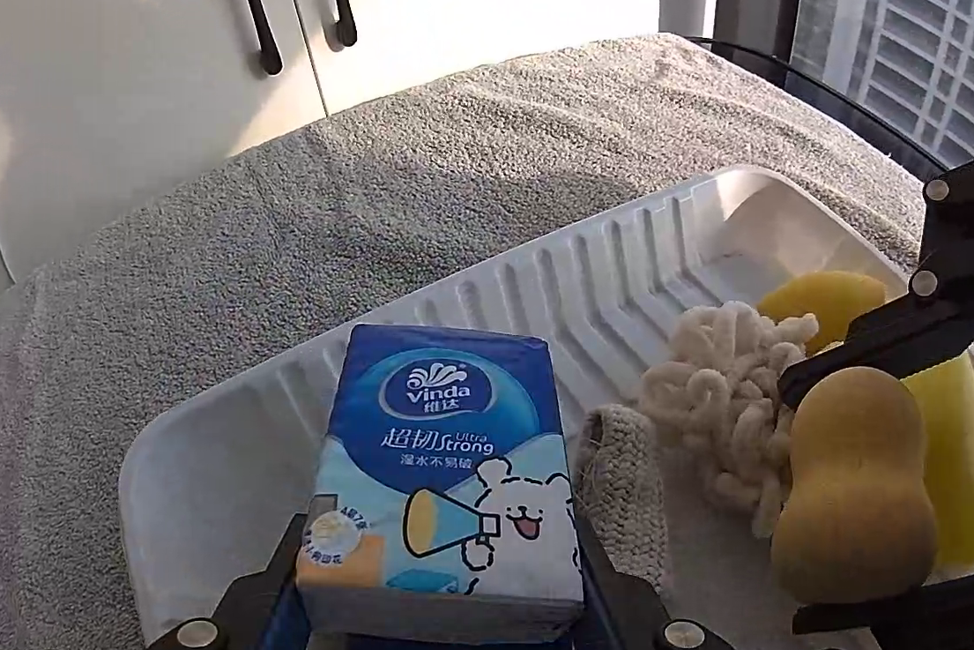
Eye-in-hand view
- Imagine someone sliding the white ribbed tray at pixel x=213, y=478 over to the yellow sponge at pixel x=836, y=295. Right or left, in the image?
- right
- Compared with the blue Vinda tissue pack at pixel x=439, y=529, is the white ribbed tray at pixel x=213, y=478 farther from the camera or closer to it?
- farther
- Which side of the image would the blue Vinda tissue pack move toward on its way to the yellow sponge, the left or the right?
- right
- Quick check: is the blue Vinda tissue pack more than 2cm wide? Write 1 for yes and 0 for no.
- 1
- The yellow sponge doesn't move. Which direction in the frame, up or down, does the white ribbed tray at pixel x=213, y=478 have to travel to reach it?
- up
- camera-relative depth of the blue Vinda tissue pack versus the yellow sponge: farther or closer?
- closer
